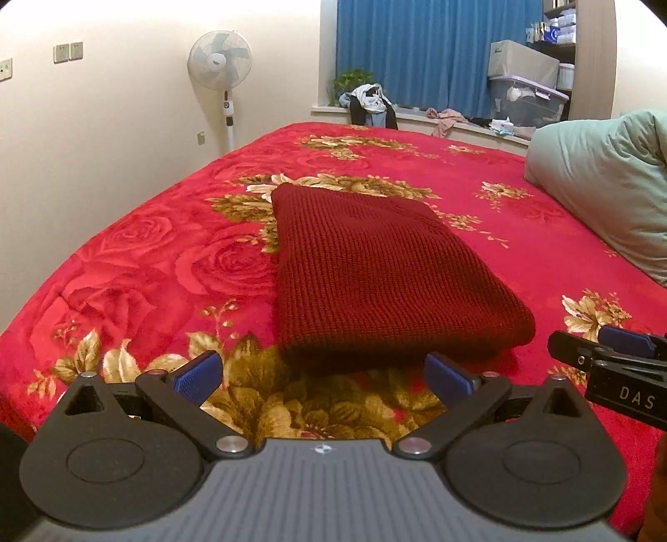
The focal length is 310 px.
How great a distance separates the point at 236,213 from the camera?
0.587 meters

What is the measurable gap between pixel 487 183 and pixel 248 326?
89.7cm

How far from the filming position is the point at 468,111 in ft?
7.369

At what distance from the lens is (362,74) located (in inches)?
81.68

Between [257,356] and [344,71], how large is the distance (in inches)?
98.19

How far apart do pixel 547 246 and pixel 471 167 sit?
59.1 cm

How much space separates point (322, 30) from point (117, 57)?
1.436 m

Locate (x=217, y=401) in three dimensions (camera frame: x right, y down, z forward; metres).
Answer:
(-0.102, 0.115, 0.266)

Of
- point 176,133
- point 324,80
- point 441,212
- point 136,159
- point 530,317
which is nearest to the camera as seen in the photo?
point 530,317

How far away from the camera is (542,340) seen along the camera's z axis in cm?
32.8

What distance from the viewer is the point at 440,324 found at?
0.876 ft

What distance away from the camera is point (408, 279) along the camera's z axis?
0.299 meters

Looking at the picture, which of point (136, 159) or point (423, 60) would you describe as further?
point (423, 60)

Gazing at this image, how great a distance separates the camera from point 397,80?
7.443ft

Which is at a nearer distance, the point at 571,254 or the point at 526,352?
the point at 526,352

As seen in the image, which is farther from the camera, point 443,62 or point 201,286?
point 443,62

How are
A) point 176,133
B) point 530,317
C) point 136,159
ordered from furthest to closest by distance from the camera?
point 176,133 → point 136,159 → point 530,317

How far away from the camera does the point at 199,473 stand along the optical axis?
0.049m

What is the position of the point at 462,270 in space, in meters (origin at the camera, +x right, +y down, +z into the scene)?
(0.144, -0.009, 0.307)

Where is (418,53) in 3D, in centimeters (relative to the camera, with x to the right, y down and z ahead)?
(79.9, -193.5, 207.4)

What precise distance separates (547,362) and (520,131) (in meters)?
2.210

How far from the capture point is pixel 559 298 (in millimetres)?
399

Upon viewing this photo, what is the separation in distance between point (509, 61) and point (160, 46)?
2.419 meters
